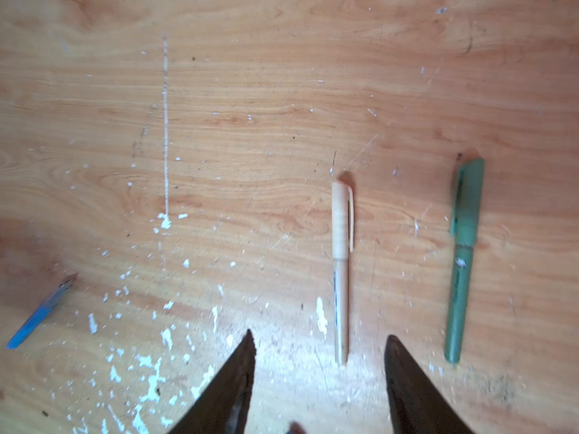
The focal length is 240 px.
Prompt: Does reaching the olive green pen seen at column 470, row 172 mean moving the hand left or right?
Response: right

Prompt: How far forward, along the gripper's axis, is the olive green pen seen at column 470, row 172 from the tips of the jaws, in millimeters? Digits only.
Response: 102

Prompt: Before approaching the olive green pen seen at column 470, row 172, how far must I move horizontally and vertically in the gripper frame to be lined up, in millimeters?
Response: 109 right, then 32 up

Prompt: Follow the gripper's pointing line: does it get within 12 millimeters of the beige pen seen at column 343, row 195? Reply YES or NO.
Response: NO

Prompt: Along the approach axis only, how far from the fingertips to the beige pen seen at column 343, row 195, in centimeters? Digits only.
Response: 11.6

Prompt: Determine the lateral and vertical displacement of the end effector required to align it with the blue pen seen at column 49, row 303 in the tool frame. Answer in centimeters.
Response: 29.4 left, then 11.8 down

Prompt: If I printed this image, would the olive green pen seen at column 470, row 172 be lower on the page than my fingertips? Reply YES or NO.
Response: NO

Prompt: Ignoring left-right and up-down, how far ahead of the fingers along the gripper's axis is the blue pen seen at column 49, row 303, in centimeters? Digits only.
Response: 13.6

